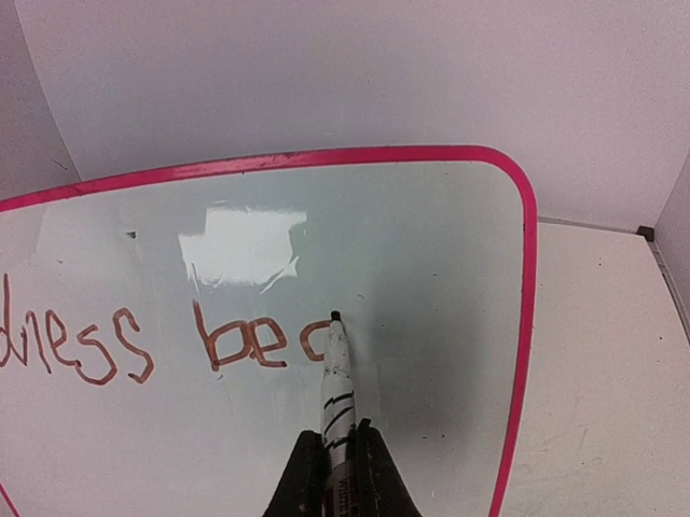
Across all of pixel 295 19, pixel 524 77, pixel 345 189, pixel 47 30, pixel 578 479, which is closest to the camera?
pixel 345 189

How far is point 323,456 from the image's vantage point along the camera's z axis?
0.255ft

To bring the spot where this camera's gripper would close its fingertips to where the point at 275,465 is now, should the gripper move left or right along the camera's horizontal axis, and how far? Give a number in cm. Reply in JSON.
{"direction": "left", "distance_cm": 3.0}

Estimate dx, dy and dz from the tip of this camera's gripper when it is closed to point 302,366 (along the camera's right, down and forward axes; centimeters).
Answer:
(-1.6, -0.9, 4.8)

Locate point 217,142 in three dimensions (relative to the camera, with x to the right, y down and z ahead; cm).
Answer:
(-19.8, -19.3, 57.5)

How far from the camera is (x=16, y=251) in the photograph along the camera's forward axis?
0.135 m

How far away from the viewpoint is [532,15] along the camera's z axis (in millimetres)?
324

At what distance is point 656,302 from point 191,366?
50.6 cm

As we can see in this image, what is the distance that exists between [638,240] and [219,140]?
67.7 cm

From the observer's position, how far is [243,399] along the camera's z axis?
14.5 cm

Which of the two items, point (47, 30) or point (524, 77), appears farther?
point (47, 30)

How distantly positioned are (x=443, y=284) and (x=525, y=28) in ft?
1.273

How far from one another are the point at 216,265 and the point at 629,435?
37.5 centimetres

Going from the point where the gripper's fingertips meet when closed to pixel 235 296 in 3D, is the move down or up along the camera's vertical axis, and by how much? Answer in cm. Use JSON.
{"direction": "up", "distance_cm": 3.7}

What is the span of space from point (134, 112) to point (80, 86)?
0.489 ft

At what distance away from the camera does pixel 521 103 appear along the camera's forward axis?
0.405 metres

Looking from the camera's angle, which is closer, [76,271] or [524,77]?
[76,271]

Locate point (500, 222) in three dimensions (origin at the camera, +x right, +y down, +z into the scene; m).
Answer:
(0.063, -0.014, 0.132)

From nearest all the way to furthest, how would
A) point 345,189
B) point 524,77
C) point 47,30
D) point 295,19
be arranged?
point 345,189 < point 524,77 < point 295,19 < point 47,30

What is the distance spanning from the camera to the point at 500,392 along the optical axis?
0.470 feet

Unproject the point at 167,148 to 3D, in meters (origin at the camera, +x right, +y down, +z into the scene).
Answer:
(-0.306, -0.201, 0.607)

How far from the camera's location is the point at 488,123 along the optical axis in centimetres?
43.8

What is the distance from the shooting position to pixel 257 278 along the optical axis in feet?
0.447

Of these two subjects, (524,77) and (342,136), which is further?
(342,136)

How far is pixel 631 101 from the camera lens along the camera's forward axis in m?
0.344

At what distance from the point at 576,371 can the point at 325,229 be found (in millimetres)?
322

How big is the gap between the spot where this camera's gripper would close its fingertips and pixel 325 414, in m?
0.010
